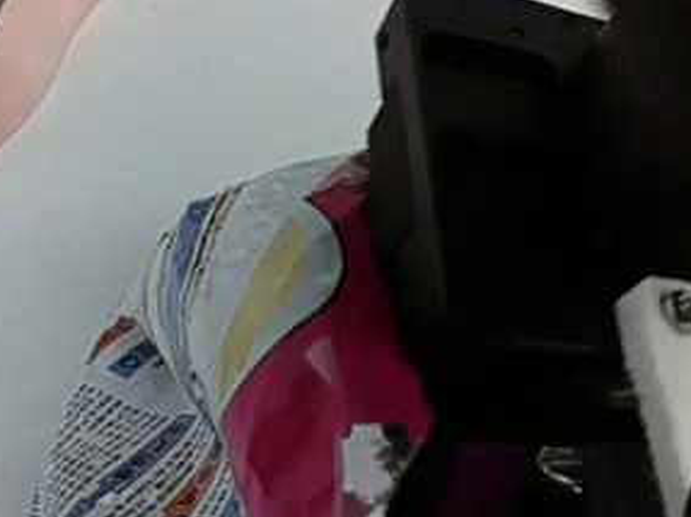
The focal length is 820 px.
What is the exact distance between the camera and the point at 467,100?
0.117 meters

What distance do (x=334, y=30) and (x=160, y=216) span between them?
13.0 cm

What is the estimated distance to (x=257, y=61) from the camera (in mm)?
411

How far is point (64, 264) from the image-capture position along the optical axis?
15.33 inches

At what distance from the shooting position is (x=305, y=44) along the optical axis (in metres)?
0.411

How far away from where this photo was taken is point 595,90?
113 mm

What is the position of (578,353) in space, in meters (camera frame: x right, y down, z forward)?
(0.030, 0.012, 0.101)

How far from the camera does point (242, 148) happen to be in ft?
1.305

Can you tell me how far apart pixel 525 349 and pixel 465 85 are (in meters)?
0.042

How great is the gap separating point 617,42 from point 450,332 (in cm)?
4.6

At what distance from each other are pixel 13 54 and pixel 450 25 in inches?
12.97

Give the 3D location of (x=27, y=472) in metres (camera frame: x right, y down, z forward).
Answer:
(-0.151, 0.101, 0.363)

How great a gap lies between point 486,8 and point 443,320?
5.9cm

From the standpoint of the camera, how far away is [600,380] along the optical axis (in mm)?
104

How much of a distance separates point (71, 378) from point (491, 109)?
30.7 cm

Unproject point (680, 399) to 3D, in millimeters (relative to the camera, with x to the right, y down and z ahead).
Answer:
(40, 16, 92)

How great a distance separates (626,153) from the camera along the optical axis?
108 millimetres

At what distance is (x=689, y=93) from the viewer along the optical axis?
9.0cm
